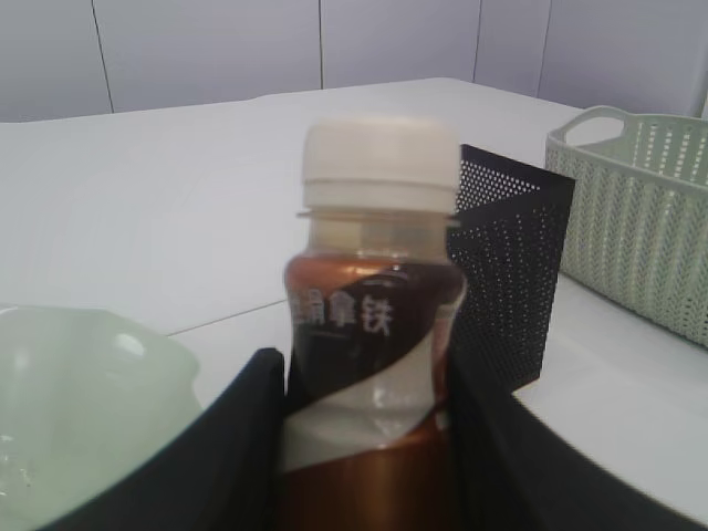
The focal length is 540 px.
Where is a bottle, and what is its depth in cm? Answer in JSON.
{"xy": [374, 287], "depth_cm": 8.9}
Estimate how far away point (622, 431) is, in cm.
25.4
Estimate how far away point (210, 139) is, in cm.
64.9
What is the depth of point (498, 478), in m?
0.080
